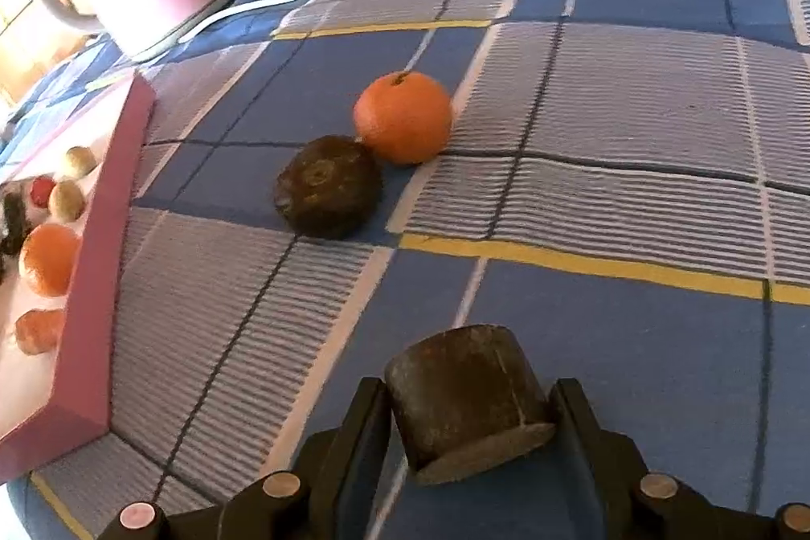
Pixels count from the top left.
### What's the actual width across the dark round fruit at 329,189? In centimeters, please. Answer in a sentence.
The dark round fruit at 329,189 measures 4.1 cm across.

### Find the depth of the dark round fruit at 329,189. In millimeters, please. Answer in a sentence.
The range from the camera to the dark round fruit at 329,189 is 171 mm.

